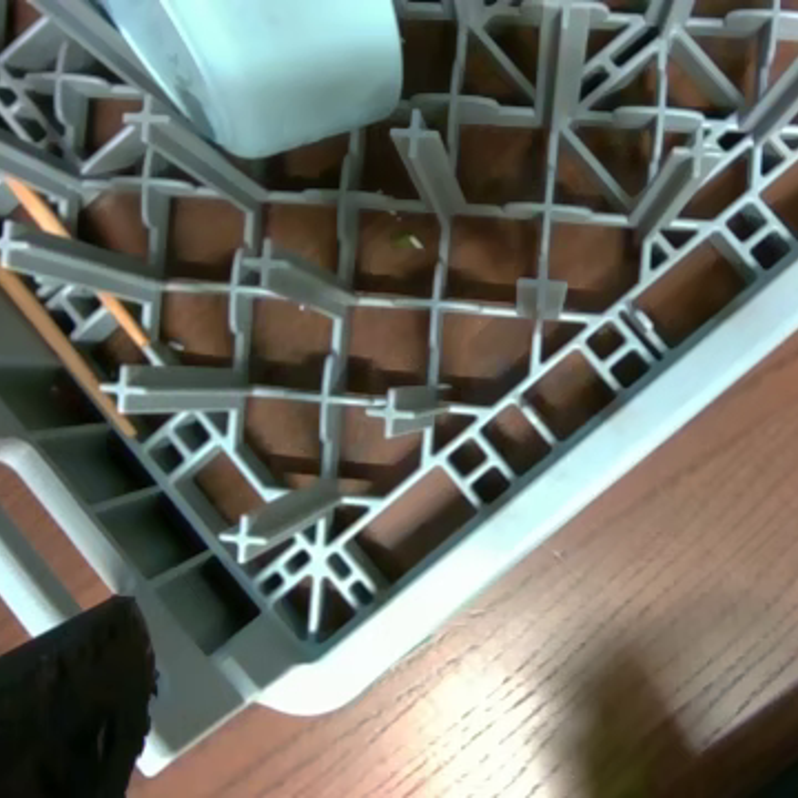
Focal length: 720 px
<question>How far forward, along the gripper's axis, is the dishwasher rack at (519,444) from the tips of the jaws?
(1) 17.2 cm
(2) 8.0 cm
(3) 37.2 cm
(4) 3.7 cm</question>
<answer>1</answer>
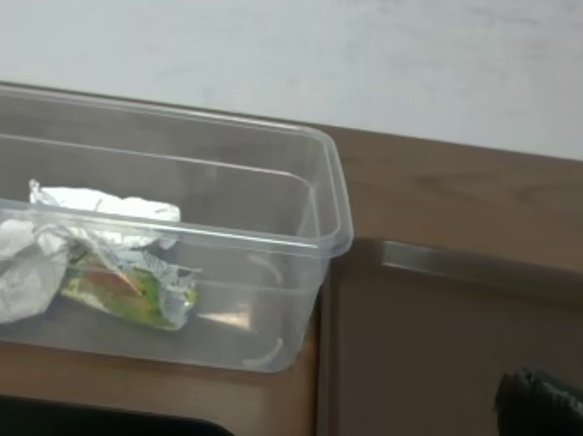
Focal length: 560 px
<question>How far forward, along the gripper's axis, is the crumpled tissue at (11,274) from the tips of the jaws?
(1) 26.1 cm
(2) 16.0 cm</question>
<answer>2</answer>
